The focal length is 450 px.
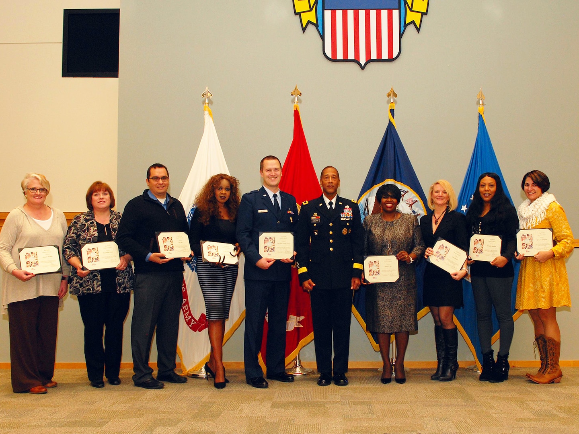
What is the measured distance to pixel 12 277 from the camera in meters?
3.47

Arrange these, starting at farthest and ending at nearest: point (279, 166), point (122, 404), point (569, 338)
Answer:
point (569, 338)
point (279, 166)
point (122, 404)

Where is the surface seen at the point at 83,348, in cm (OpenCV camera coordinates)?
(-197, 126, 435)

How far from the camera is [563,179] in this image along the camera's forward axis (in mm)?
4655

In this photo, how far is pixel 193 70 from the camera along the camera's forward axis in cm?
473

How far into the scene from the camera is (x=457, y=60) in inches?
185

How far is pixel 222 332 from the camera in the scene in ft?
12.0

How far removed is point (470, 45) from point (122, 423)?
4615 millimetres

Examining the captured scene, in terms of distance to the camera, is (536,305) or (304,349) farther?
(304,349)

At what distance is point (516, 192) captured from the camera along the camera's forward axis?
4618mm

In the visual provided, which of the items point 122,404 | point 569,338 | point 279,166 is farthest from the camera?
point 569,338

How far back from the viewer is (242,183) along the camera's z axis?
469cm

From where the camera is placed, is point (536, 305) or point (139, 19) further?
point (139, 19)

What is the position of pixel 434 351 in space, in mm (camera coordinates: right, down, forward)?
(1440, 1333, 4525)

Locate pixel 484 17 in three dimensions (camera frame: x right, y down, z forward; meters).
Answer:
(2.02, -2.06, 4.71)

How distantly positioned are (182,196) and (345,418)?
8.10 feet

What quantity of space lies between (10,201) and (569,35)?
20.9 ft

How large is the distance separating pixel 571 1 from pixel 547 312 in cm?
329

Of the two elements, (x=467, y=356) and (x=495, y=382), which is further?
(x=467, y=356)

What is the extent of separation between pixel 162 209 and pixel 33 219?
3.28 ft

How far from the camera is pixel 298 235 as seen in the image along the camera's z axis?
363 cm

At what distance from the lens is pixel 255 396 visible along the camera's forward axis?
130 inches

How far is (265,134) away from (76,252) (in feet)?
7.04
